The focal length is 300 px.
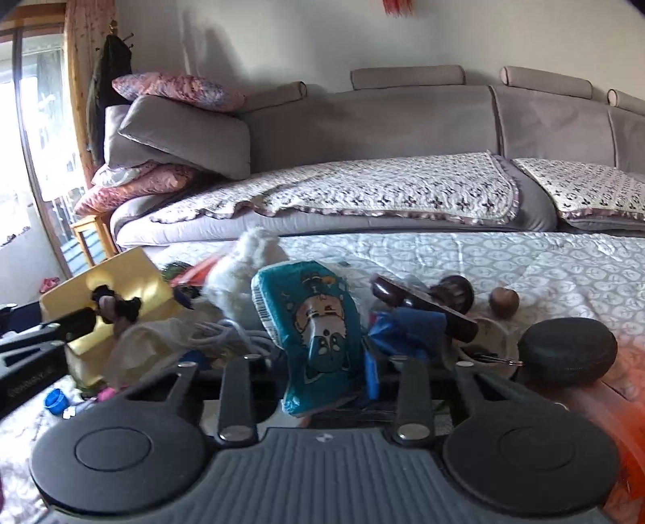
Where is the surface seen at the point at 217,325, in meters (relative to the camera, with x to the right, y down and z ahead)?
(-0.072, 0.033, 0.186)

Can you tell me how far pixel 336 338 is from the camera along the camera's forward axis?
122mm

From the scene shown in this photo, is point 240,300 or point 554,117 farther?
point 554,117

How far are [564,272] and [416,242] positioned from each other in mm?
182

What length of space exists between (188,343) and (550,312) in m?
0.285

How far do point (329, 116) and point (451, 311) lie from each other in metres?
1.419

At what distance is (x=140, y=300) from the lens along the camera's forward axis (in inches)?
7.03

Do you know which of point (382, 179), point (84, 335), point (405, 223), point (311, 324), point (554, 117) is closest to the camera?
point (311, 324)

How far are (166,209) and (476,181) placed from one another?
3.544 ft

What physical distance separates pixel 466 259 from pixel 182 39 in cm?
208.5

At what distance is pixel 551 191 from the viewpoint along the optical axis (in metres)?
0.689

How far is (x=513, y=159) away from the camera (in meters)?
1.046

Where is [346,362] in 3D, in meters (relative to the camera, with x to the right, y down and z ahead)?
(0.008, 0.036, 0.122)

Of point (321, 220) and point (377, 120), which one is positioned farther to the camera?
point (377, 120)

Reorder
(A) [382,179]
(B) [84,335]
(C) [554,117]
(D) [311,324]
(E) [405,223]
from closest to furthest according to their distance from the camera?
(D) [311,324], (B) [84,335], (E) [405,223], (A) [382,179], (C) [554,117]

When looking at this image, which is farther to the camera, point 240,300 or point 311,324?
point 240,300

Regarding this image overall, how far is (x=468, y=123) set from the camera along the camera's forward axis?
114.9 cm

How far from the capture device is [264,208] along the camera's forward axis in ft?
2.772

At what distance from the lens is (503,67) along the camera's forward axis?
40.65 inches

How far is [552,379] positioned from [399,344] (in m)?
0.101

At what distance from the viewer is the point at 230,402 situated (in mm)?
67

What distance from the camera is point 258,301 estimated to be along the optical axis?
125mm

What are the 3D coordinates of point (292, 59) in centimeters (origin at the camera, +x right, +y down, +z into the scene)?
(-18.3, -115.1, 129.4)
